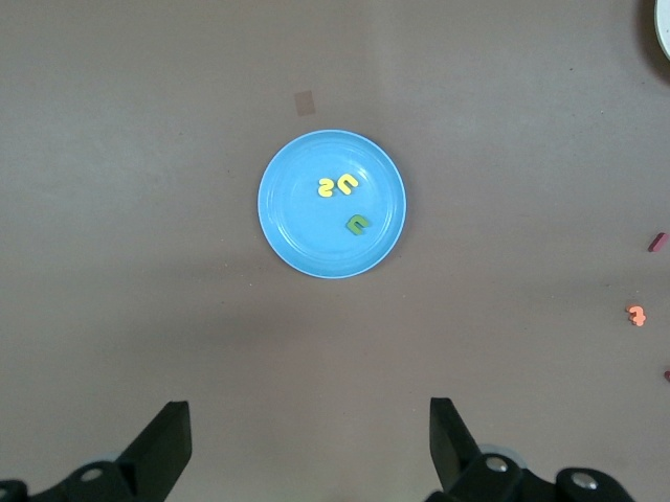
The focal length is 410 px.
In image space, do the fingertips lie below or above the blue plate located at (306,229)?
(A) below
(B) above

A

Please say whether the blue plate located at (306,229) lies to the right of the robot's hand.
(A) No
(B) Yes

A

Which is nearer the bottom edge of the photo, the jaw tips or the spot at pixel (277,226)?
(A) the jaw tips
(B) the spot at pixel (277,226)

A

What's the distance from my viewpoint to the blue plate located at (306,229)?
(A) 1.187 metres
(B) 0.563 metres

B

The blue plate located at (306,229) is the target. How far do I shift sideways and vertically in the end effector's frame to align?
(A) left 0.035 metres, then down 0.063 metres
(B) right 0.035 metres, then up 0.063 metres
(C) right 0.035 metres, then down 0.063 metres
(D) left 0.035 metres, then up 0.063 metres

D

